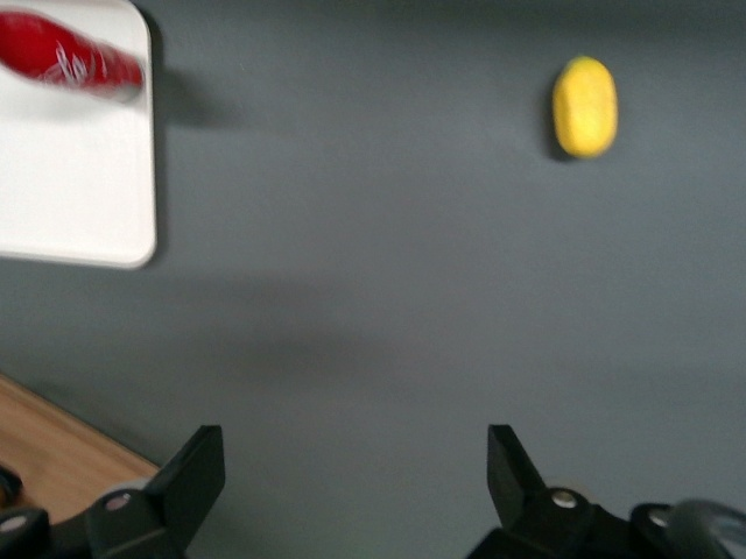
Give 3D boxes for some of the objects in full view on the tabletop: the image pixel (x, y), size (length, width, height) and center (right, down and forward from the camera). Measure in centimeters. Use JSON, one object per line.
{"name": "yellow lemon", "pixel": [584, 96], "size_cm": [8.3, 4.8, 5.3], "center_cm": [18.9, -15.5, 40.8]}

